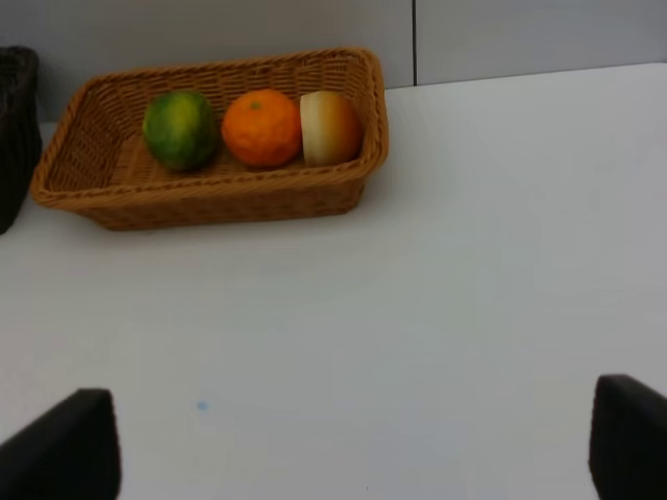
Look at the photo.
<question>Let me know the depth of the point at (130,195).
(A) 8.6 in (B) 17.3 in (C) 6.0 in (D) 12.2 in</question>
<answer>B</answer>
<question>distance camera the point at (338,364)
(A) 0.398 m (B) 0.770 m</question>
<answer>A</answer>
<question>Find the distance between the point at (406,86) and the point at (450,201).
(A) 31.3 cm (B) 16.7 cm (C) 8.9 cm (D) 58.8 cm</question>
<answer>B</answer>
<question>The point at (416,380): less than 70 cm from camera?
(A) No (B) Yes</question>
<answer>B</answer>
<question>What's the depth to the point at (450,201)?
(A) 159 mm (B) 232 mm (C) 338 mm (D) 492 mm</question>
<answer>D</answer>
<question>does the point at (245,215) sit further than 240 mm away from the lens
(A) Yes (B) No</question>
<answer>A</answer>
